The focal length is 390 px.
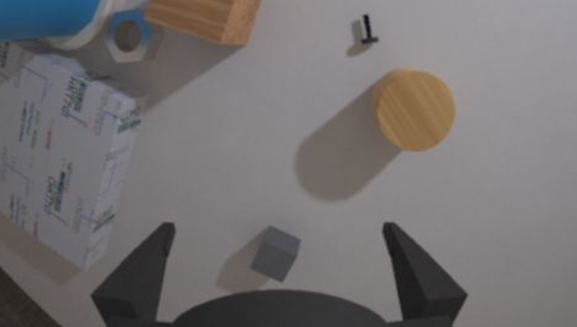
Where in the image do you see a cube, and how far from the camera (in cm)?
[276, 254], 28.0 cm

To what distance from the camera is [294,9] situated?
0.255 metres

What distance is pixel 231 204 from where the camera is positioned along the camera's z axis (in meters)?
0.303

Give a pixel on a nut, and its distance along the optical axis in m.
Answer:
(121, 33), 0.266 m

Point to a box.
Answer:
[56,147]

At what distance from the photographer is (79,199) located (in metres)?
0.280

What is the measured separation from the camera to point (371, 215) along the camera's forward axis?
0.954 ft

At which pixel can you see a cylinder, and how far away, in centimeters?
(412, 109), 22.1 centimeters

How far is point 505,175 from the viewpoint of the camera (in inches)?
10.58

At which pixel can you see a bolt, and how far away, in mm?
(369, 32), 246 mm

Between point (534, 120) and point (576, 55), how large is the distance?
6.3 cm

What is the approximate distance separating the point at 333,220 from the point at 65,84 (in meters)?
0.230

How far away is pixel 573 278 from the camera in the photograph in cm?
28.6

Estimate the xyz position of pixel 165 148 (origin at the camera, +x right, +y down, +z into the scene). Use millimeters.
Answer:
(-98, -11, 297)

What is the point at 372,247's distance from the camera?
29.8 cm

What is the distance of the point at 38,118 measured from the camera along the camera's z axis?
0.266 meters

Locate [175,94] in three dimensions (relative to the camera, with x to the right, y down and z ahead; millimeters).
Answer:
(-87, -52, 284)
